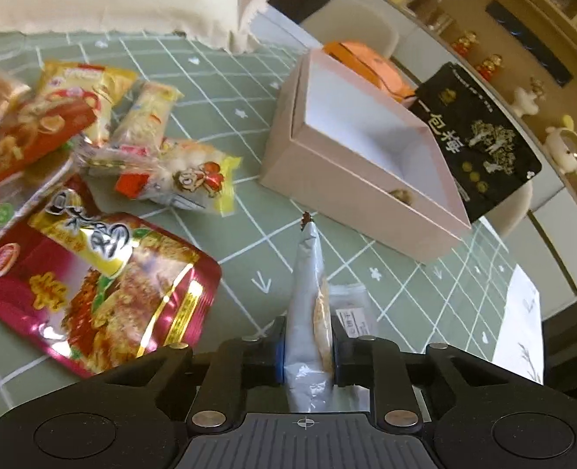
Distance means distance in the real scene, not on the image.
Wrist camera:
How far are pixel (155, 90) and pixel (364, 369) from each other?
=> 24.5 centimetres
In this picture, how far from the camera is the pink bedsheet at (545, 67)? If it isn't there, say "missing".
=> missing
